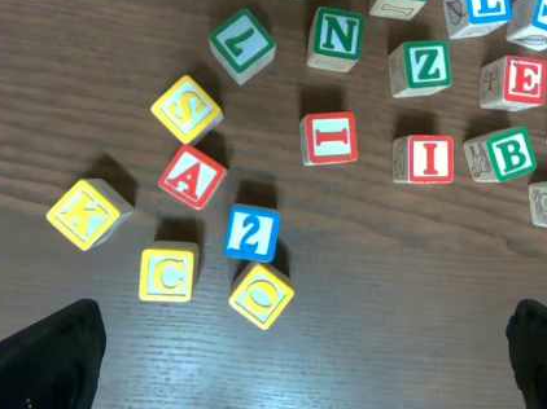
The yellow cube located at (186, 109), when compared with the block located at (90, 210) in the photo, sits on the right.
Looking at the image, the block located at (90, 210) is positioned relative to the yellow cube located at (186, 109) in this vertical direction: down.
